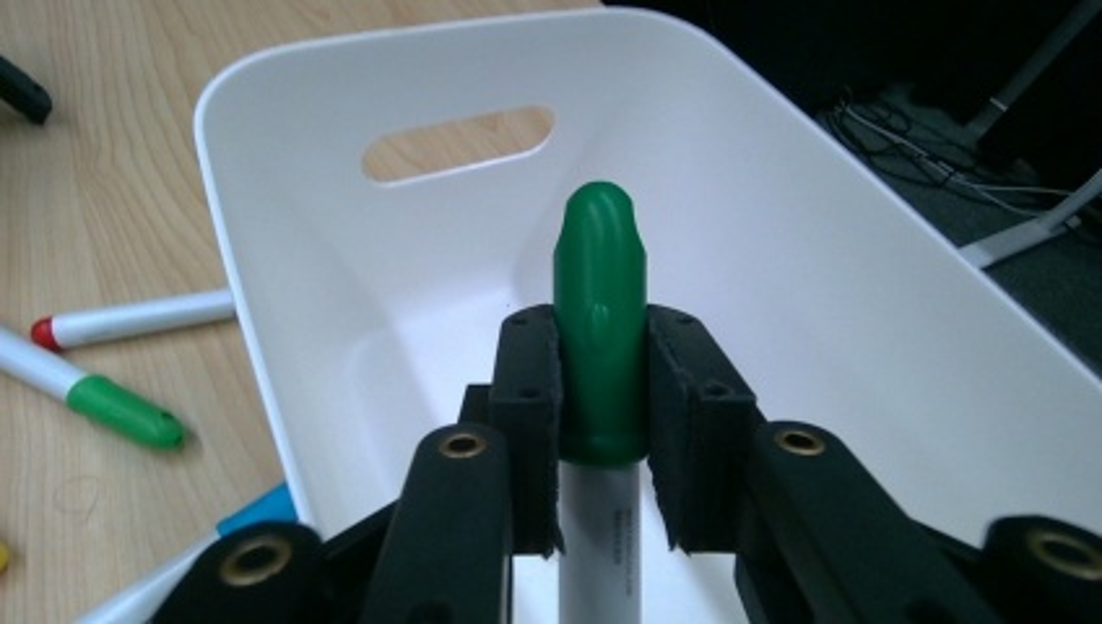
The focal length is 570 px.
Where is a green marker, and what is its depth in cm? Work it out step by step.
Pixel: (89, 393)
Opposite edges: (78, 411), (97, 374)
Apparent size = √((97 − 78)² + (411 − 374)²) = 42 px
Actual size ≈ 1.6 cm
Distance = focal length × actual size / apparent size = 570 × 1.6 / 42 = 21.7 cm
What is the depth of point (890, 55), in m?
1.644
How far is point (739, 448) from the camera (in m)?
0.074
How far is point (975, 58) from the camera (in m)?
1.681
